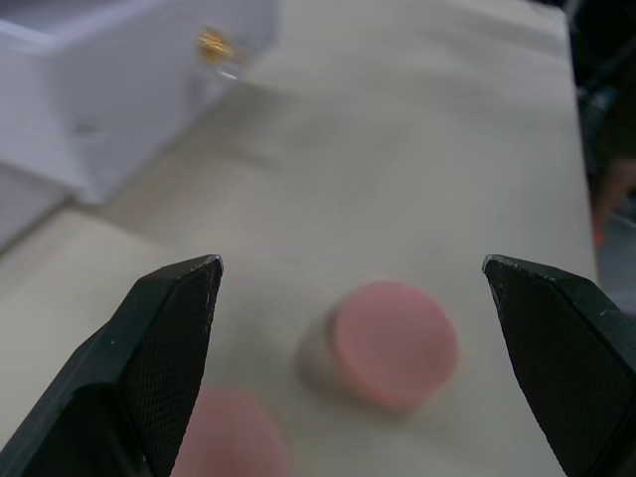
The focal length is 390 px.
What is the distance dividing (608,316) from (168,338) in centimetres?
7.5

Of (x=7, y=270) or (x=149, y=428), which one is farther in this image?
(x=7, y=270)

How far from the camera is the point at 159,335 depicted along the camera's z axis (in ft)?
0.211

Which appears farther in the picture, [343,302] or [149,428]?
[343,302]

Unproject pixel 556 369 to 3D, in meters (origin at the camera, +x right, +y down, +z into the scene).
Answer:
(0.044, 0.025, 0.072)

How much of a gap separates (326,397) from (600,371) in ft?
0.380

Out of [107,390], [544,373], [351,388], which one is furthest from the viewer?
[351,388]

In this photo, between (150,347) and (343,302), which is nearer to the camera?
(150,347)

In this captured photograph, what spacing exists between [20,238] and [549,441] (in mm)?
234

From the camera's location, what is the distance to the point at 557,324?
71 millimetres

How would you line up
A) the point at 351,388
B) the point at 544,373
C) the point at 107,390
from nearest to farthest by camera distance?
the point at 107,390 < the point at 544,373 < the point at 351,388

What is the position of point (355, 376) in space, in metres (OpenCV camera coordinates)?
(0.015, 0.059, 0.164)

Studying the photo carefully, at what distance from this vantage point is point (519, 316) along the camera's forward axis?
85 millimetres

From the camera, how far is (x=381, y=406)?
156 mm

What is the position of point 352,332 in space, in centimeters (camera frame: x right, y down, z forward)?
(1.5, 4.4, 17.8)

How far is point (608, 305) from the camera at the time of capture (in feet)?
0.221

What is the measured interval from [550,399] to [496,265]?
3.3 centimetres

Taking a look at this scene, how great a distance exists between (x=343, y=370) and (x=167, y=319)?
0.383 feet

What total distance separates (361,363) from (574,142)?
1.050ft

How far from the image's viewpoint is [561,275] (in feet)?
0.251

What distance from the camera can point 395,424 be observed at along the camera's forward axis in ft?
0.493

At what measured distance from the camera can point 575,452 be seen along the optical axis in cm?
6.6

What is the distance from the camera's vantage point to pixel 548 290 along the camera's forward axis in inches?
2.94
